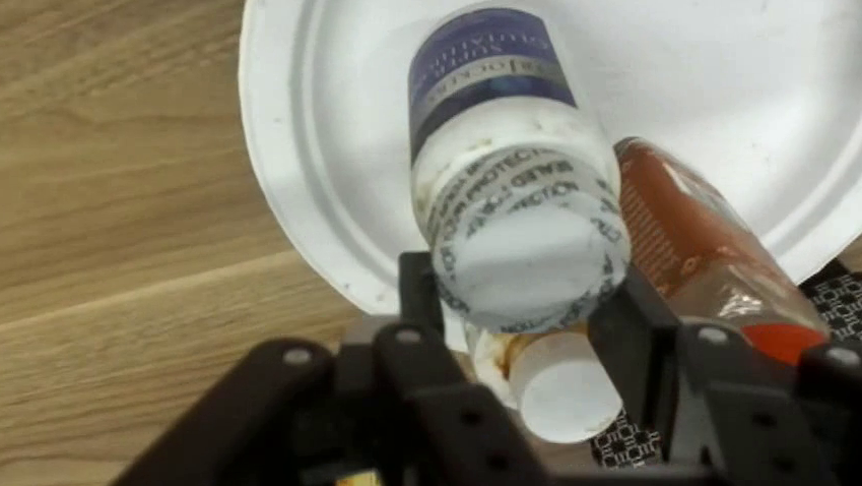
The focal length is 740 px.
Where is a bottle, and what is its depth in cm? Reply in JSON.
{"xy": [512, 153], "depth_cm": 15.8}
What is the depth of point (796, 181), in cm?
25.9
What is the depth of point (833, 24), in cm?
23.3
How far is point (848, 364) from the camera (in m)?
0.116
